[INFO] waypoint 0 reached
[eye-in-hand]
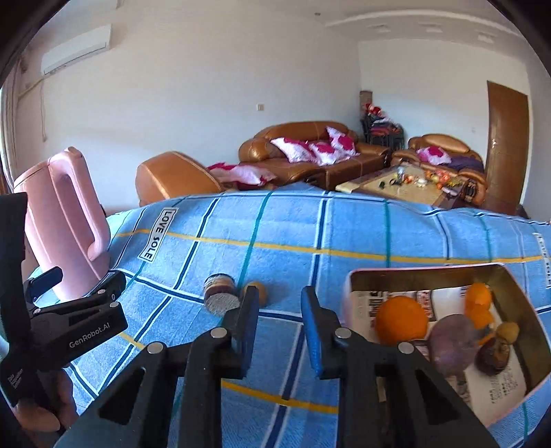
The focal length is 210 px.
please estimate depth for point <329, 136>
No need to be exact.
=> 266 centimetres
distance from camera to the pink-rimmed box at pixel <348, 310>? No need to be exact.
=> 14 centimetres
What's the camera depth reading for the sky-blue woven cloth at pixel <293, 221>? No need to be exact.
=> 25 centimetres
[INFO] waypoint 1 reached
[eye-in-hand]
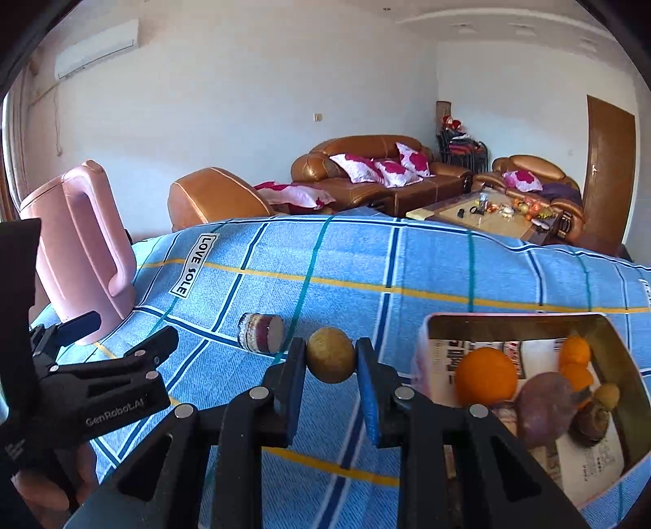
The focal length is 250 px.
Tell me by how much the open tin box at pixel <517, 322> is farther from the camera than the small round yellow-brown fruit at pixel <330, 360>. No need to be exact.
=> 5 centimetres
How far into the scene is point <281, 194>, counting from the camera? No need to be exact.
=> 128 centimetres
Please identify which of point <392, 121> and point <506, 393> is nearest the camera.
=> point <506, 393>
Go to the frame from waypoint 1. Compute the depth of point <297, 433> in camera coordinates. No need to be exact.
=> 14 centimetres
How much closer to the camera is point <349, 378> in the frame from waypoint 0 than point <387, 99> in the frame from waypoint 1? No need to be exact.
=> 254 centimetres
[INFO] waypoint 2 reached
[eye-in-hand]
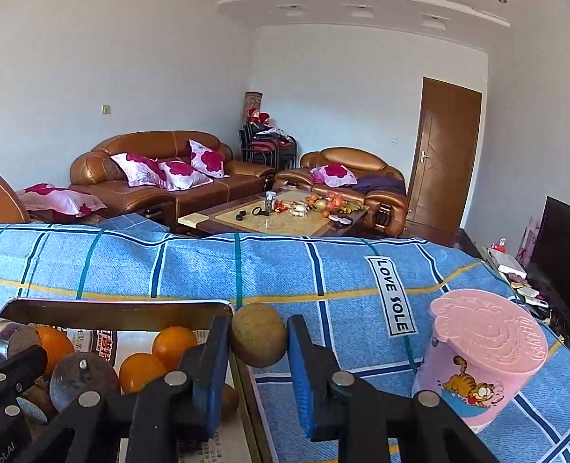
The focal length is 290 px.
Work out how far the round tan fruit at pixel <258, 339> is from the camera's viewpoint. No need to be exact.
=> 10 centimetres
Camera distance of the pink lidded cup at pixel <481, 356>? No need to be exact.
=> 13 centimetres
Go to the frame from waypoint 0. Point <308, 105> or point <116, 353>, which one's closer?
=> point <116, 353>
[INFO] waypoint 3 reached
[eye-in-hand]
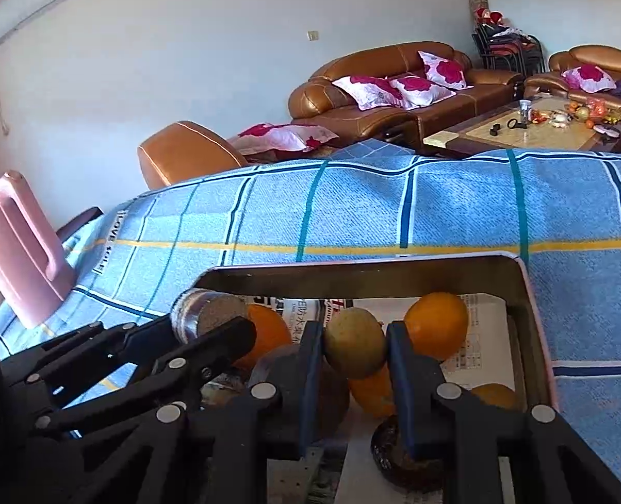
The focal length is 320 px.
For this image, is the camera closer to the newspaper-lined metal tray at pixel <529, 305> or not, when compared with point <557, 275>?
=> yep
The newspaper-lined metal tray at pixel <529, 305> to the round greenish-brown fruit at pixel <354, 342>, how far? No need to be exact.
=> 8 centimetres
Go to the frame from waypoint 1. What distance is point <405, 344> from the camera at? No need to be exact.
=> 19 centimetres
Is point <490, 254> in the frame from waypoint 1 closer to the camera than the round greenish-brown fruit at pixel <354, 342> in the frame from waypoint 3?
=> nope
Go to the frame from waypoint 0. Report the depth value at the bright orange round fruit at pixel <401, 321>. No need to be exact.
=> 13 centimetres
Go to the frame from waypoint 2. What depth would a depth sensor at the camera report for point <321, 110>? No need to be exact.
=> 391 centimetres
